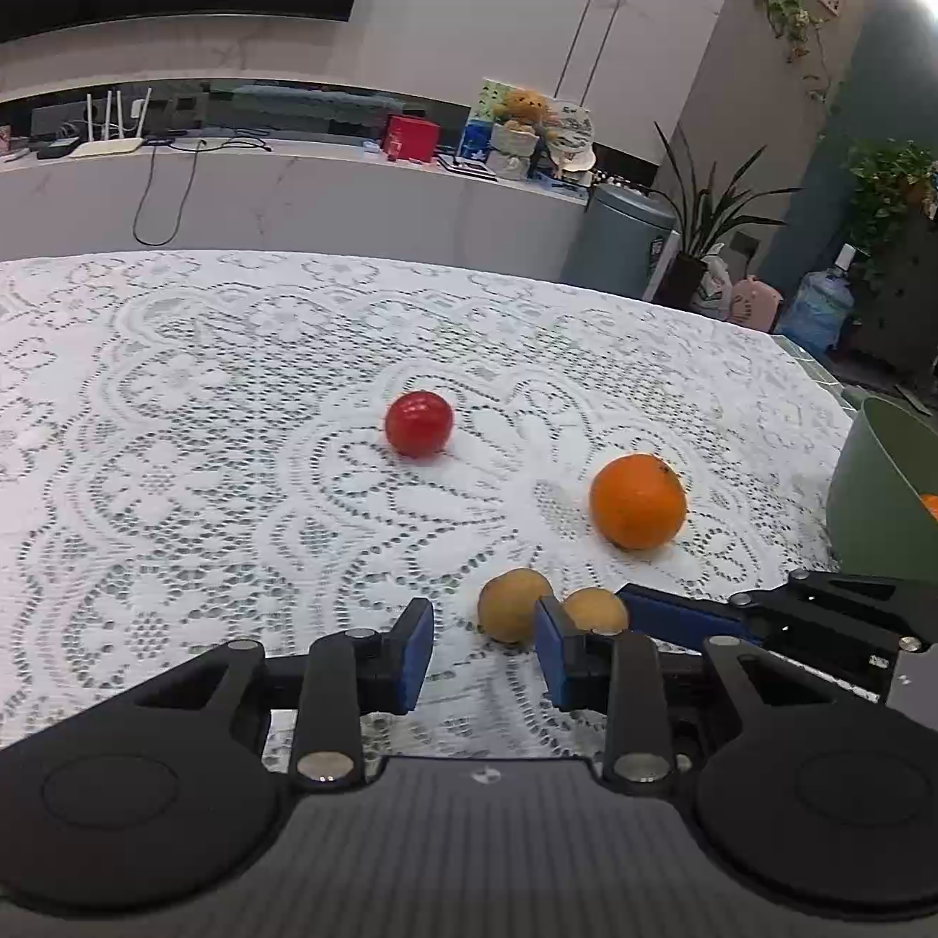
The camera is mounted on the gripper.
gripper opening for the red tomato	3.0 cm
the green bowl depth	20.9 cm
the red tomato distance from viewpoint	23.4 cm
